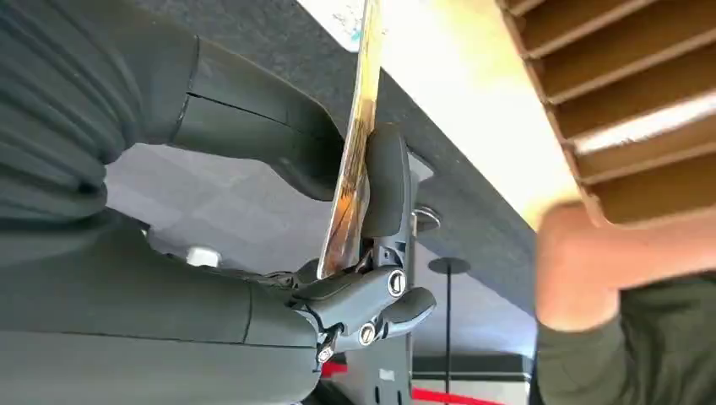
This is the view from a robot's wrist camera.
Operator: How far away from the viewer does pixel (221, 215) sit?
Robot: 2.02 meters.
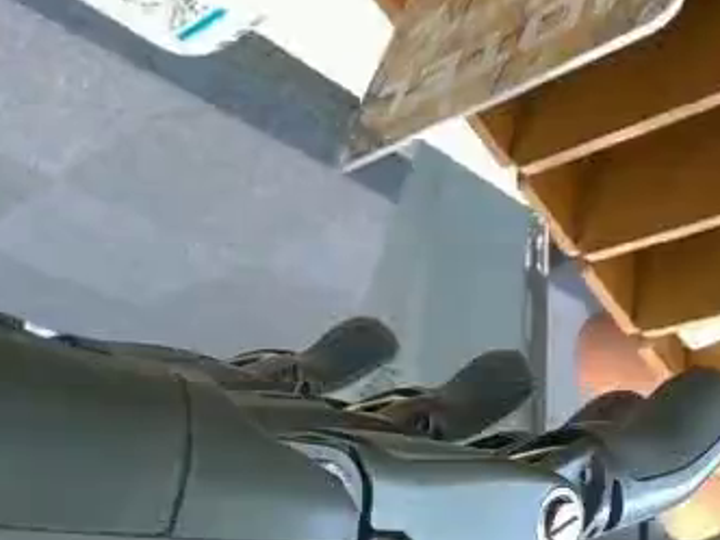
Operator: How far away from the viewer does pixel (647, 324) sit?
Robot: 0.21 meters.
